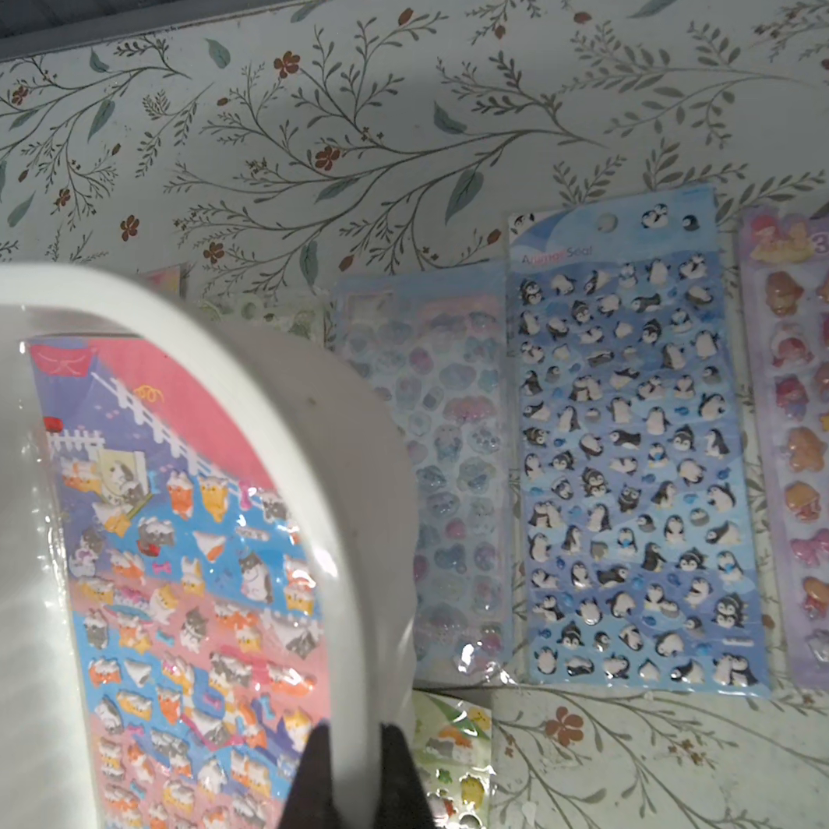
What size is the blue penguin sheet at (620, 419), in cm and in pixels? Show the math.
Real size ≈ 21.8 cm
Edges: (597, 204), (650, 687)
Size in pixels = √((650 - 597)² + (687 - 204)²) = 486 px
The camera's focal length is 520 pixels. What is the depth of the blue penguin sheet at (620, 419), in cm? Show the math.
Depth = focal length × real size / size in pixels = 520 × 21.8 / 486 = 23.3 cm
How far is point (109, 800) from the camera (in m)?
0.180
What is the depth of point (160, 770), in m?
0.168
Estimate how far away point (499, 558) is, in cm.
25.7
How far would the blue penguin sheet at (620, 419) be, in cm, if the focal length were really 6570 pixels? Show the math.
Depth = focal length × real size / size in pixels = 6570 × 21.8 / 486 = 294.7 cm
